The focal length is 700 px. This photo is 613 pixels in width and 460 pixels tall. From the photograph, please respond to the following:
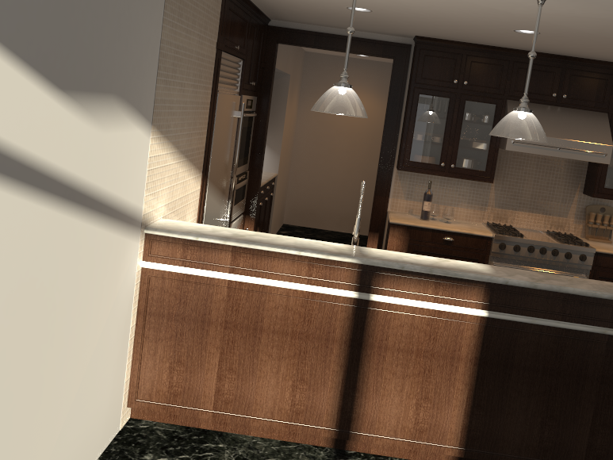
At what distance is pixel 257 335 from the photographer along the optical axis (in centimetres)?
377

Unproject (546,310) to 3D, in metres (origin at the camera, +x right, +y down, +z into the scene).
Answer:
(1.25, 0.42, 3.62)

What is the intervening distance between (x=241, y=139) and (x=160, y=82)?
8.39 ft

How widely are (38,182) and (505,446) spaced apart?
2725 mm

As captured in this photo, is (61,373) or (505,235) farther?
(505,235)

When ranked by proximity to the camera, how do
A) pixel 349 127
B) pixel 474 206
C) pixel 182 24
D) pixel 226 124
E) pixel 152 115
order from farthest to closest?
pixel 349 127, pixel 474 206, pixel 226 124, pixel 182 24, pixel 152 115

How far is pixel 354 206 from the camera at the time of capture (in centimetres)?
1049

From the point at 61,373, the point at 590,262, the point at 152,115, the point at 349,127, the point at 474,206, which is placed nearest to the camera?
the point at 61,373

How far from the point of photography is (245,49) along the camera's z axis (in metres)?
5.72

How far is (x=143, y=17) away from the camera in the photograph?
10.4 ft

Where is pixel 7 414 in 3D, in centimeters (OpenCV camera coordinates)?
(-101, 62, 246)

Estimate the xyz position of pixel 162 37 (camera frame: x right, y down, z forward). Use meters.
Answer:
(-0.72, -0.96, 3.48)

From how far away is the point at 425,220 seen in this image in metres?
6.53

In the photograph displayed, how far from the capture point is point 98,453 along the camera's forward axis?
3.53m

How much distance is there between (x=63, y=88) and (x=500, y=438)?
2787 millimetres

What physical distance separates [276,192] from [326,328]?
5.46m

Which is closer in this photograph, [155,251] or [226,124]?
[155,251]

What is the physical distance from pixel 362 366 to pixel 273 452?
0.65 meters

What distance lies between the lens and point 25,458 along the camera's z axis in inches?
105

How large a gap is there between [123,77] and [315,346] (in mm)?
1691

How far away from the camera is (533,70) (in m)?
6.28

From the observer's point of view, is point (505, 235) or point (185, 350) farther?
point (505, 235)

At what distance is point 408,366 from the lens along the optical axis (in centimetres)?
373
